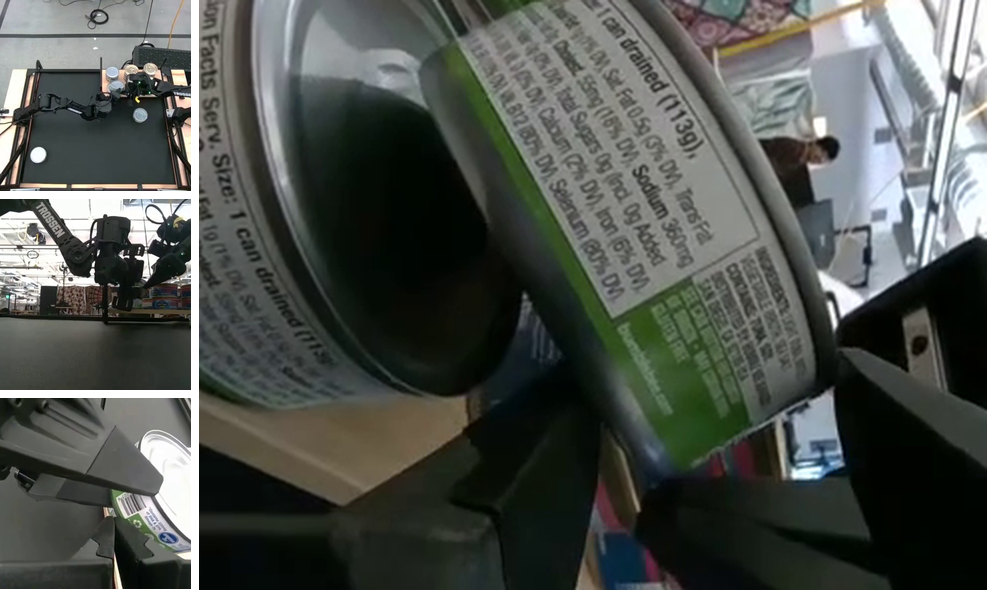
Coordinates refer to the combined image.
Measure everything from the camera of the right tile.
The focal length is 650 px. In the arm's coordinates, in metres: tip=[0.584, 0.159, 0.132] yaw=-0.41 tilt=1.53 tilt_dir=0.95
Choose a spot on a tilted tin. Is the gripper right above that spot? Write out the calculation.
Tilted tin: pixel (637, 232)
Where the gripper would land: (273, 439)
Gap right in the image ≈ -0.035 m (as if seen from straight overhead; perspective puts the point's pixel right of the landing spot)
Gap up in the image ≈ -0.009 m (as if seen from straight overhead; perspective puts the point's pixel above the landing spot)
Image right, in the arm's axes = (cos(yaw), sin(yaw)) = (cos(-0.41), sin(-0.41)) = (0.917, -0.399)
Image up, in the arm's axes = (-sin(yaw), cos(yaw)) = (0.399, 0.917)
Move = gap right × image right + gap up × image up = -0.035 × (0.917, -0.399) + (-0.009) × (0.399, 0.917) = (-0.036, 0.006) m
New position = tip + move = (0.584, 0.159) + (-0.036, 0.006) = (0.548, 0.165) m
Length of the move = √((-0.036)² + 0.006²) = 0.036 m
Lined up (within 0.02 m)? 0.036 ≥ 0.02, so no
